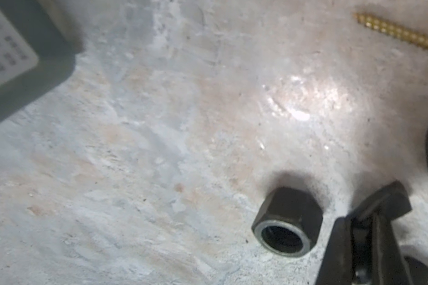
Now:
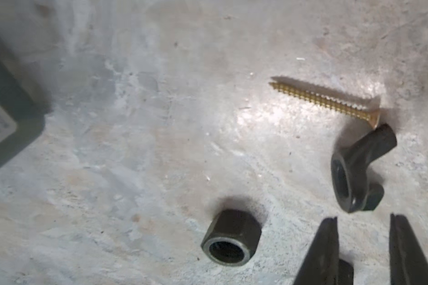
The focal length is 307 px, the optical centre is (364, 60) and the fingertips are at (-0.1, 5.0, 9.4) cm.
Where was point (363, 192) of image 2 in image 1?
out of view
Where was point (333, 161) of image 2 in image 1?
out of view
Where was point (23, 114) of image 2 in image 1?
[50, 51]
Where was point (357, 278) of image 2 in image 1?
out of view
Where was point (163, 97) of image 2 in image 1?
[211, 33]
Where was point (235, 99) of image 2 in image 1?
[302, 38]
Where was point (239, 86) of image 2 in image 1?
[308, 20]
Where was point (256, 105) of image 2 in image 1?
[330, 49]
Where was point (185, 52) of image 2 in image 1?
out of view
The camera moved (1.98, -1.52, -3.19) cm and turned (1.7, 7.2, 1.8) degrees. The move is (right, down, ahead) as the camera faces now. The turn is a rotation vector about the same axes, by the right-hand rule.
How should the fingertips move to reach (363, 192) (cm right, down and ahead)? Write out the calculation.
Same point in image 1: out of view, so can't triangulate
Depth by eye ≈ 10.5 cm
Right of the camera ≈ 0.0 cm
Down from the camera ≈ 4.2 cm
Offset = (right, down, depth) − fingertips = (0.0, 4.2, 10.5) − (-0.1, 5.0, 9.4) = (0.1, -0.8, 1.1) cm
Between the fingers? maybe
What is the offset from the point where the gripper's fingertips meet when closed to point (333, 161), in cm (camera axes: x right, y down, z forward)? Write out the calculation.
Same point in image 1: out of view, so can't triangulate
Depth by eye ≈ 11.6 cm
Right of the camera ≈ -1.1 cm
Down from the camera ≈ 3.6 cm
Offset = (right, down, depth) − fingertips = (-1.1, 3.6, 11.6) − (-0.1, 5.0, 9.4) = (-1.0, -1.4, 2.2) cm
Between the fingers? no
